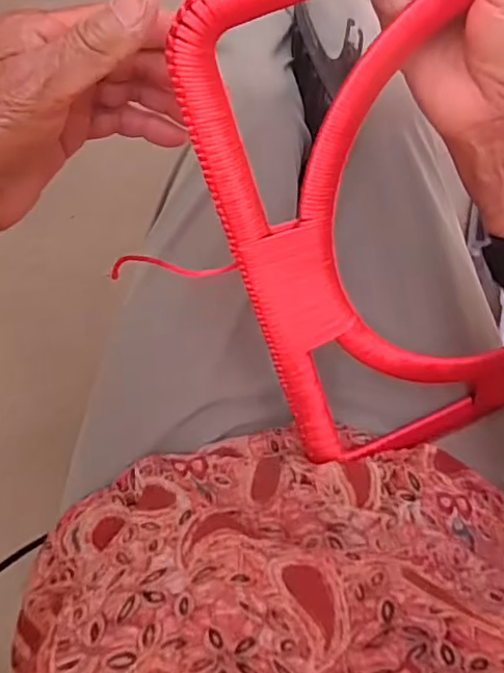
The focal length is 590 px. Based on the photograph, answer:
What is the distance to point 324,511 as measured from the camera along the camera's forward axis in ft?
1.220

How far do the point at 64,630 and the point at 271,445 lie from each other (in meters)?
0.176

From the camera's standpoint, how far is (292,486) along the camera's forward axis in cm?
38.6

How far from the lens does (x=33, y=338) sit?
33.19 inches

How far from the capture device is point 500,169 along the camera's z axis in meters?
0.278

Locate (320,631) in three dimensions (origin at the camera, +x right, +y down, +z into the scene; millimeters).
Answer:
(28, 110, 290)

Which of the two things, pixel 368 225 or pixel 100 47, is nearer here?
pixel 100 47

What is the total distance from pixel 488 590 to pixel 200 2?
29.0cm

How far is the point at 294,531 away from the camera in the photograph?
1.232ft

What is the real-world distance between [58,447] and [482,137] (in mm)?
745

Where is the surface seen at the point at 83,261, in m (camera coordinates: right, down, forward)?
(-0.234, -0.114, 0.833)

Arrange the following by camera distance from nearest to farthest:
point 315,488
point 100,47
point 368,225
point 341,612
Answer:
point 100,47
point 341,612
point 315,488
point 368,225

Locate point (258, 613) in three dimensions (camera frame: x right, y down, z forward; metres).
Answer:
(0.003, 0.103, 0.288)

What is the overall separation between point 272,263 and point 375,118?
177 millimetres

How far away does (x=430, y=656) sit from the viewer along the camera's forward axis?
26.6 centimetres

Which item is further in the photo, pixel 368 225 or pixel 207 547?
pixel 368 225

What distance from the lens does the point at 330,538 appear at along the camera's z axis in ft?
1.217

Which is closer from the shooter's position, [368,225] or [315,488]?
[315,488]

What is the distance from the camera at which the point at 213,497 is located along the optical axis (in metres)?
0.397

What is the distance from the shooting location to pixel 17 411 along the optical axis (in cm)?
85.1

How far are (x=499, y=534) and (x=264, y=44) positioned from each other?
14.69 inches

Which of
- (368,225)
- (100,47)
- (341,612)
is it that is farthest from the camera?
(368,225)

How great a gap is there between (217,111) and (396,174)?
0.216 meters
